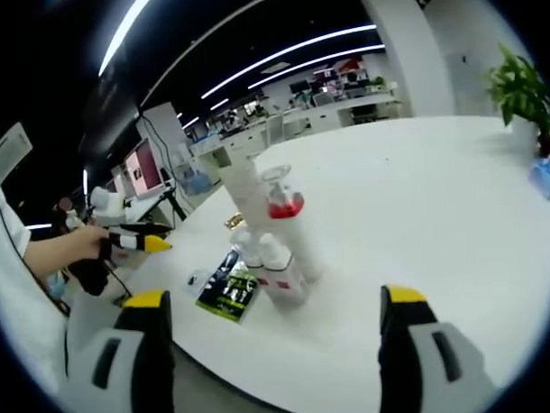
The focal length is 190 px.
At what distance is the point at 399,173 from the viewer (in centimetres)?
39.2

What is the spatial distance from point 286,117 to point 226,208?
2691mm

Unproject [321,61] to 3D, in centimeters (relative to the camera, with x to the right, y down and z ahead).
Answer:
(133.5, -416.6, 414.7)

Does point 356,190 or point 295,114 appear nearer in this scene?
point 356,190

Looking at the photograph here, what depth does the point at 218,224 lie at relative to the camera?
1.751ft

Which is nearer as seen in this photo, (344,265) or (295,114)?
(344,265)

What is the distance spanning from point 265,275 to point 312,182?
36.8cm

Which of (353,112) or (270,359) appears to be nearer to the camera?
(270,359)

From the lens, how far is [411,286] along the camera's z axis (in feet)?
0.584

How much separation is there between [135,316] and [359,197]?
415 mm

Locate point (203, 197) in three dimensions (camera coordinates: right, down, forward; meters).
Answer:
(-1.347, -0.178, 3.382)

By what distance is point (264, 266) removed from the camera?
207mm

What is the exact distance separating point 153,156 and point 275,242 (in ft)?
2.279

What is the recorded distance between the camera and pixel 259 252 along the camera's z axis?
7.99 inches

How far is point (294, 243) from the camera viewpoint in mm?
222

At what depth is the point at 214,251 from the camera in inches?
16.74

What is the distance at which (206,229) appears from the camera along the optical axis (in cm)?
54.1

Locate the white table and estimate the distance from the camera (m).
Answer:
(421, 216), 0.259 m
